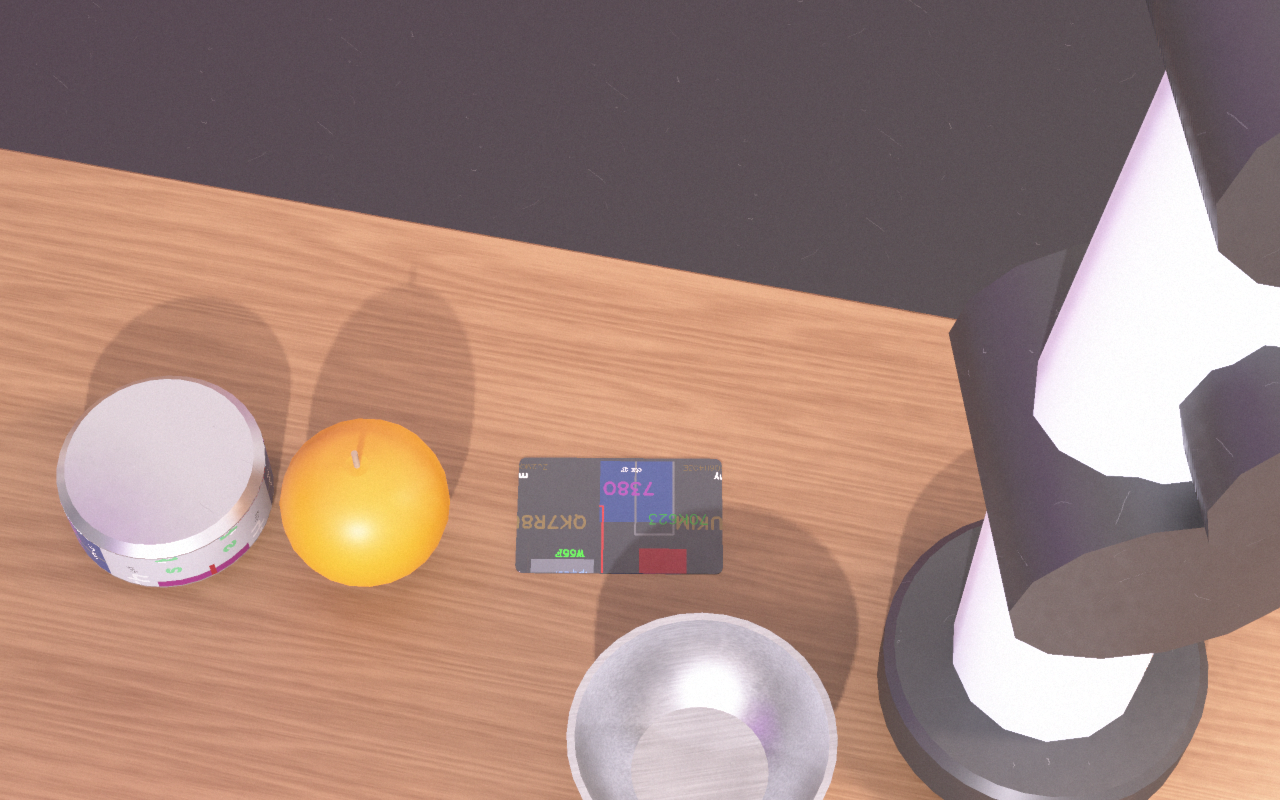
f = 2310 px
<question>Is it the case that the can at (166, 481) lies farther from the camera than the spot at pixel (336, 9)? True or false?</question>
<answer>False.</answer>
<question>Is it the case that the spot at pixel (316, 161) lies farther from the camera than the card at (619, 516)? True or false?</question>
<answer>True.</answer>
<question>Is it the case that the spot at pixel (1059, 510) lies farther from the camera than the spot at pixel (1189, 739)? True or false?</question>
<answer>False.</answer>
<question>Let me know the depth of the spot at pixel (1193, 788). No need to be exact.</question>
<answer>91cm.</answer>
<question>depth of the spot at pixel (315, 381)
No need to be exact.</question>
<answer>100cm.</answer>
